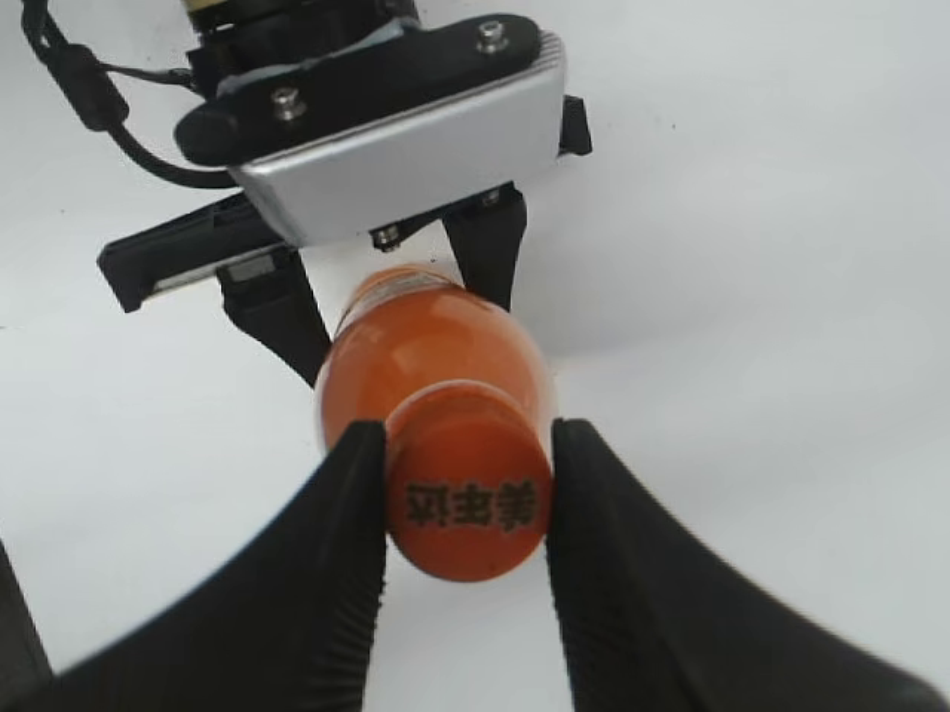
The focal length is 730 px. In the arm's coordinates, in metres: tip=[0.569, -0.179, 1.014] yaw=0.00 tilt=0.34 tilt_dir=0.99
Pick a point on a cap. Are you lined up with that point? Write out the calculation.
Cap: pixel (466, 502)
Going straight down, the gripper lands at: (471, 481)
Offset right in the picture ≈ -0.001 m
Offset up in the picture ≈ -0.003 m
Picture right, in the arm's axes = (cos(yaw), sin(yaw)) = (cos(0.00), sin(0.00)) = (1.000, 0.000)
Picture up, in the arm's axes = (-sin(yaw), cos(yaw)) = (0.000, 1.000)
Move = offset right × picture right + offset up × picture up = -0.001 × (1.000, 0.000) + (-0.003) × (0.000, 1.000) = (-0.001, -0.003) m
Target = tip + move = (0.569, -0.179) + (-0.001, -0.003) = (0.568, -0.182) m
Length of the move = √((-0.001)² + (-0.003)²) = 0.003 m
Lined up (within 0.02 m)? 0.003 < 0.02, so yes
